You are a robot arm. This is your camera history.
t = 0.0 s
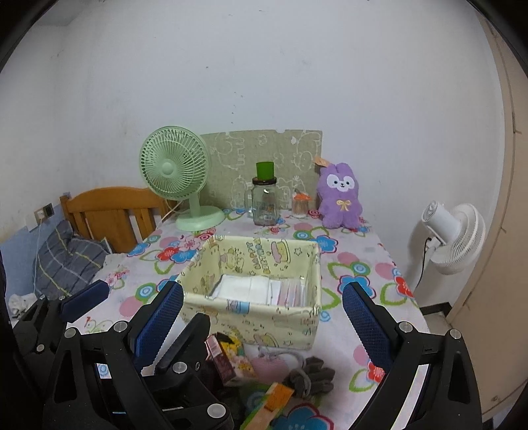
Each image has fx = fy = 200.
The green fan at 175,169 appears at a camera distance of forty-eight centimetres.
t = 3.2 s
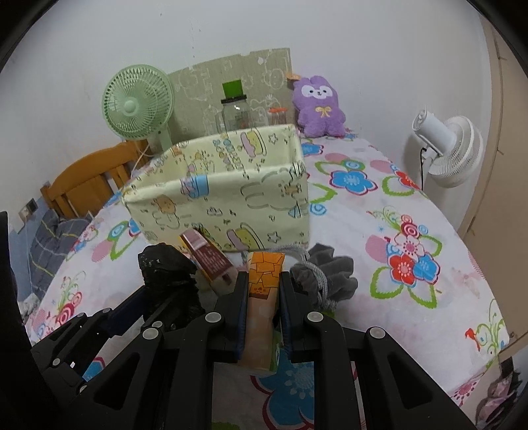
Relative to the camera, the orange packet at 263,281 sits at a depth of eleven centimetres.
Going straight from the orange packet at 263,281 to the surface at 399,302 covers fourteen centimetres.
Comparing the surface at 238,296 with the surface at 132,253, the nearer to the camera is the surface at 238,296.
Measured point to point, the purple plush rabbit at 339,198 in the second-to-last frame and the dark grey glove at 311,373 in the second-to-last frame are forty-eight centimetres apart.
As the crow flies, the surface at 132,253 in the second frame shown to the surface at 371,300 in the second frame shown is thirty-one centimetres.
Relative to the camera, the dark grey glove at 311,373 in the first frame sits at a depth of nineteen centimetres.
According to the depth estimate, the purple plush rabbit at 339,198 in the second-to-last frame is fifty-six centimetres from the camera.
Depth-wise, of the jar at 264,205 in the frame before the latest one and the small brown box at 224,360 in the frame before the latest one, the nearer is the small brown box.
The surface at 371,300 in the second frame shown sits fifteen centimetres from the camera.
